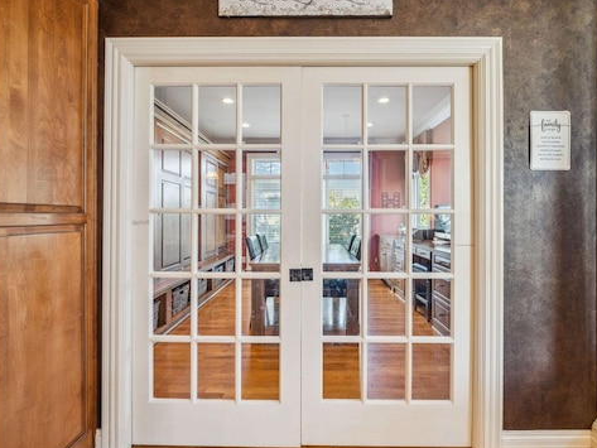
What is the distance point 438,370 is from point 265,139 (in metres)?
1.56

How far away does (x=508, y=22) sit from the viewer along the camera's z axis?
5.88 feet

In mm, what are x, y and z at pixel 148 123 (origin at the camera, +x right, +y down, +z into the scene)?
(-794, -537, 1952)

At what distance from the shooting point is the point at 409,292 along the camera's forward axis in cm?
188

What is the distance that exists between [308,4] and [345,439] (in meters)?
2.24

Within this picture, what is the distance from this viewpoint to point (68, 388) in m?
1.71

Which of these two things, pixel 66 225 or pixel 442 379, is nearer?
pixel 66 225

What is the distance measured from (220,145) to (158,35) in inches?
24.8

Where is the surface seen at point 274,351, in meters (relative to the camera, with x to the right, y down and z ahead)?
(-0.13, 0.70, 2.03)

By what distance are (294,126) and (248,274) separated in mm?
812

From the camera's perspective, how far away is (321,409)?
194cm

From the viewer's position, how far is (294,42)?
183 cm

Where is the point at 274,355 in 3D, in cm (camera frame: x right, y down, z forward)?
(-13, 73, 205)

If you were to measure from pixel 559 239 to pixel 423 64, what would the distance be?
1126 millimetres

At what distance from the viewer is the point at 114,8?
1.86 meters

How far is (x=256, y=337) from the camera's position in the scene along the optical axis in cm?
193

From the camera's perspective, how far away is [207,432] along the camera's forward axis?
1954mm

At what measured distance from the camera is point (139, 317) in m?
1.96

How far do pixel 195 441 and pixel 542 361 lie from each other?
6.02 feet
